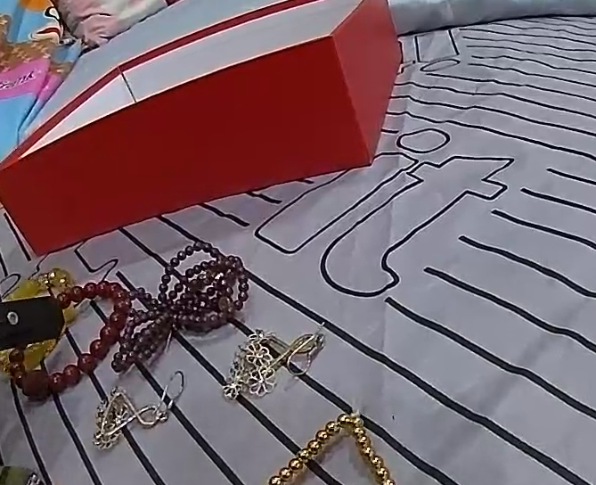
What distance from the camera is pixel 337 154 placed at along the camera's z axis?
0.26 m

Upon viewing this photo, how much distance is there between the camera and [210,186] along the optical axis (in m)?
0.28

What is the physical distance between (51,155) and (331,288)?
0.19 meters

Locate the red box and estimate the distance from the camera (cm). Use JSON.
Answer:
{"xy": [208, 135], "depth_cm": 26.3}

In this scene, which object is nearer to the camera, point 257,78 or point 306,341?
point 306,341

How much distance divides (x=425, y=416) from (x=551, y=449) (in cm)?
3.5

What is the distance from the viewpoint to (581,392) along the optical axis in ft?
0.41

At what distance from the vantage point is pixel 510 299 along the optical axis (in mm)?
160

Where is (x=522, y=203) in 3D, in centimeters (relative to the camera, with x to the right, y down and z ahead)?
(8.2, -1.7, 19.6)

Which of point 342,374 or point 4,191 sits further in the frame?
point 4,191

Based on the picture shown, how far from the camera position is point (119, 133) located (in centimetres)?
27.0

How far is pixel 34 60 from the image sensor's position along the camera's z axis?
73.3 centimetres

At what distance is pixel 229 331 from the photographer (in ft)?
0.65

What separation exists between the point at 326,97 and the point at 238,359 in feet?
0.41

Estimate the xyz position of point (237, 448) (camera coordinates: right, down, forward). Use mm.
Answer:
(-19, 59, 153)

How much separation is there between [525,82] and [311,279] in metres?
0.18

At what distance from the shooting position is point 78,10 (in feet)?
3.11

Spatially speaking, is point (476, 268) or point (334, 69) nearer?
point (476, 268)
